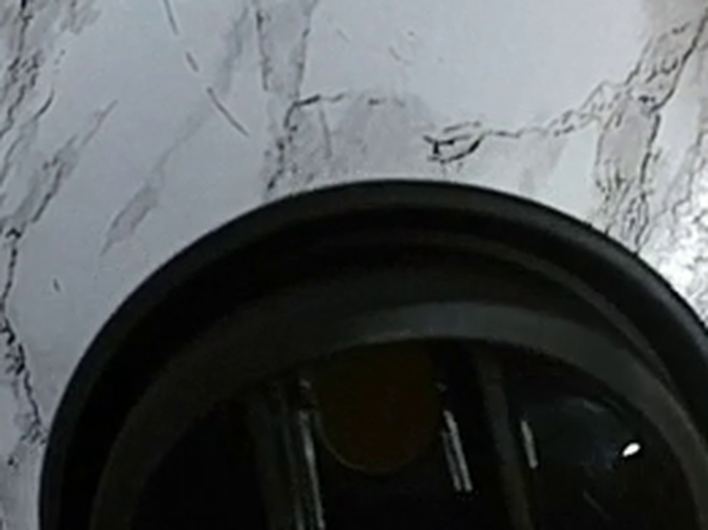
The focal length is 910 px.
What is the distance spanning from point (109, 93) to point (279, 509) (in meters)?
0.14

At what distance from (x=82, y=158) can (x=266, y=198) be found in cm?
4.6

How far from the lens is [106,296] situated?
0.21 metres

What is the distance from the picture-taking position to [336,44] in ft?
0.69

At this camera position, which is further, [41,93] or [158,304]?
[41,93]

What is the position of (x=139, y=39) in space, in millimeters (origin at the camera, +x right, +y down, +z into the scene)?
(-52, -53, 209)

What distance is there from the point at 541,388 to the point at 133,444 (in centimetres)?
4.2

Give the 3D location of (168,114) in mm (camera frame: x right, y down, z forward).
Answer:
(-44, -35, 211)

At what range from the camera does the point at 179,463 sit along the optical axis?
0.09 m

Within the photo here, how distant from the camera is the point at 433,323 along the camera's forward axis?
87 mm

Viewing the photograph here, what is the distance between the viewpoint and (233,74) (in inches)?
8.27

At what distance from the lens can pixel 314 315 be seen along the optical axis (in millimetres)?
88

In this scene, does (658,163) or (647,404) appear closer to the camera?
(647,404)

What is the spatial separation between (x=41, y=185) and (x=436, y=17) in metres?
0.10

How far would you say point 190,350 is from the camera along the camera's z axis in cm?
9.0

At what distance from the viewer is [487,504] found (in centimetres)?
9.5
